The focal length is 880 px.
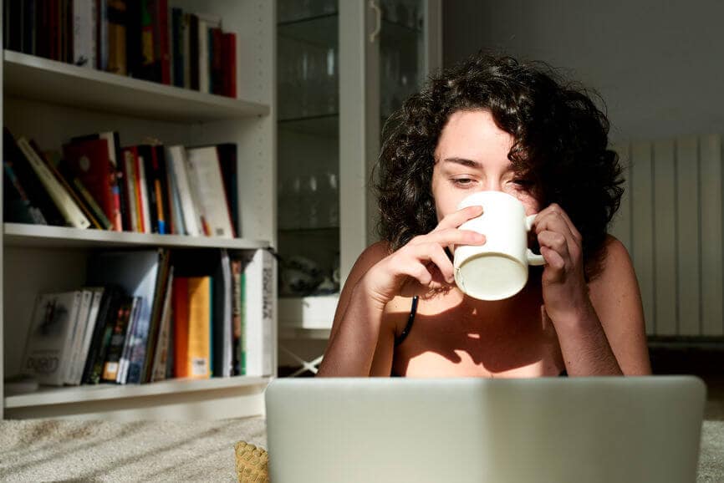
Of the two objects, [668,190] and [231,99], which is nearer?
[231,99]

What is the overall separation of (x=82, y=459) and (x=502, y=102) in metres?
0.69

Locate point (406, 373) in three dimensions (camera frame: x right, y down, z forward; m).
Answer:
(0.05, 0.15, 1.01)

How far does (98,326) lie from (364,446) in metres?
1.81

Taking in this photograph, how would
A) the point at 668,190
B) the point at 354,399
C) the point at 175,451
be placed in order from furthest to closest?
the point at 668,190, the point at 175,451, the point at 354,399

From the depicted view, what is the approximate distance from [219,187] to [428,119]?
143 centimetres

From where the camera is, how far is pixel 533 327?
102cm

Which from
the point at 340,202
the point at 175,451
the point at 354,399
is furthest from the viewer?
the point at 340,202

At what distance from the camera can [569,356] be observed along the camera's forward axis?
2.76 ft

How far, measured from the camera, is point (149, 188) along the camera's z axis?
7.33ft

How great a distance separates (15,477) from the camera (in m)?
1.01

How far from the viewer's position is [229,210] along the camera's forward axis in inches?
96.3

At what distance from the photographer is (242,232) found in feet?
8.23

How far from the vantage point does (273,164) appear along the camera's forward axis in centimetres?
247

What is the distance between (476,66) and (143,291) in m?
1.36

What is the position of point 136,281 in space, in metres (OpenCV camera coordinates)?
(-0.57, 0.10, 2.23)

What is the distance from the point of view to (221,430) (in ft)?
4.73

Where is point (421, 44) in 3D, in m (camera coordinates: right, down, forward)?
(0.20, -0.64, 2.87)

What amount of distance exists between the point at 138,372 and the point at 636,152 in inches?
106

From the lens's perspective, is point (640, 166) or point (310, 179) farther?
point (640, 166)

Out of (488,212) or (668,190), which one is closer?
(488,212)

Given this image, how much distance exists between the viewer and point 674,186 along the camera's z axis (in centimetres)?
400

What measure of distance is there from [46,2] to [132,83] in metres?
0.26
